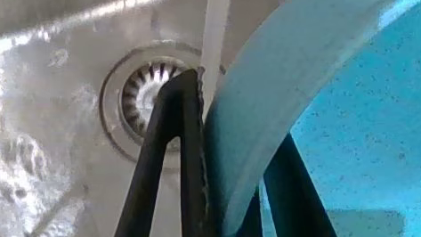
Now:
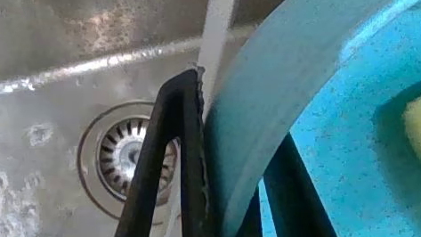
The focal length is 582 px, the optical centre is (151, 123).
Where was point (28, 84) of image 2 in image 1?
[43, 33]
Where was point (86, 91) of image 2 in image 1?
[104, 36]
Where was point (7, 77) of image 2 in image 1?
[21, 27]
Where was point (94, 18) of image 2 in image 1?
out of view
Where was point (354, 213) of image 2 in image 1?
[392, 146]
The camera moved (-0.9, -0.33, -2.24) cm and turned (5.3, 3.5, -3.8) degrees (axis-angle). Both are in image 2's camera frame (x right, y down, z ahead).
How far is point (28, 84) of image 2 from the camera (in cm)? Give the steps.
In image 1: (43, 33)
Lens distortion: small
Without the rotation = (43, 33) rotated by (-5.3, -3.5, 3.8) degrees = (12, 79)
Disparity in x = 12 - 28 = -16 px
Pixels from centre = 12 - 151 = -139 px
Depth = (focal length * move right - pixels from centre * move ahead) / disparity = (582 * (-0.9) - (-139) * (-2.24)) / (-16) = (-523.8 - 311.36) / (-16) = -835.16 / (-16) = 52.2 cm
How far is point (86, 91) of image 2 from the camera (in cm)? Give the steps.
In image 1: (104, 36)
Lens distortion: small
Without the rotation = (104, 36) rotated by (-5.3, -3.5, 3.8) degrees = (73, 86)
Disparity in x = 73 - 86 = -13 px
Pixels from centre = 73 - 151 = -78 px
Depth = (focal length * move right - pixels from centre * move ahead) / disparity = (582 * (-0.9) - (-78) * (-2.24)) / (-13) = (-523.8 - 174.72) / (-13) = -698.52 / (-13) = 53.7 cm
